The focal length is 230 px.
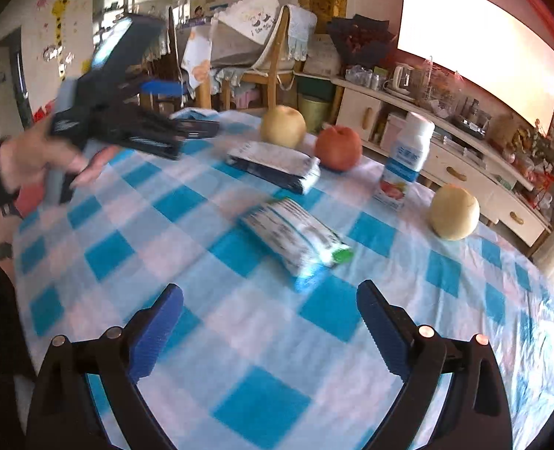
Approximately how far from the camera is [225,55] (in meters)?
1.17

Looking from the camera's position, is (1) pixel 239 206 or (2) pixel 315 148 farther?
(2) pixel 315 148

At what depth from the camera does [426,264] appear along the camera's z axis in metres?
0.23

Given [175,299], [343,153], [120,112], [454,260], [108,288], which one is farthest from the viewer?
[343,153]

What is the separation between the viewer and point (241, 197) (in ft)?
0.93

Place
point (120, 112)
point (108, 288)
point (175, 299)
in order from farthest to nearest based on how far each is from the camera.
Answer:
1. point (108, 288)
2. point (120, 112)
3. point (175, 299)

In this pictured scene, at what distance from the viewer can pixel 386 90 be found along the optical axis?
1043mm

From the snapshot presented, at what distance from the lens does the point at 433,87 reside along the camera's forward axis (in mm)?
852

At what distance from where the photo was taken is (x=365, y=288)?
104 mm

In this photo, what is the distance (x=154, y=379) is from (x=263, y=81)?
150.1cm

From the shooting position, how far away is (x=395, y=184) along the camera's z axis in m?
0.27

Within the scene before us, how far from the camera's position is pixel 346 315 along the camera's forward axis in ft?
0.61

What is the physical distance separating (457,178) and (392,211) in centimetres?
114.2

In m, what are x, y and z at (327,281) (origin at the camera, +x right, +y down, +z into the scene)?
(0.049, 0.054, 0.210)

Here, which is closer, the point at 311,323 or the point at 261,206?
the point at 311,323

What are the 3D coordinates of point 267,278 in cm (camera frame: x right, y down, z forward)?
(-0.9, 5.0, 20.7)

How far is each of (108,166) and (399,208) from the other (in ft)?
1.62

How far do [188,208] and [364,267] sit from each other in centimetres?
21.4

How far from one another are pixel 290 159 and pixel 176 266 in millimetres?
205

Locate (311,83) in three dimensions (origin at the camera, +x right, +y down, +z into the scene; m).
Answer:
(0.244, -0.960, 1.307)

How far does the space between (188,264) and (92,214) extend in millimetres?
181

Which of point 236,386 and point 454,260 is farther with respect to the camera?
point 454,260

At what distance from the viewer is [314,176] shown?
0.30m
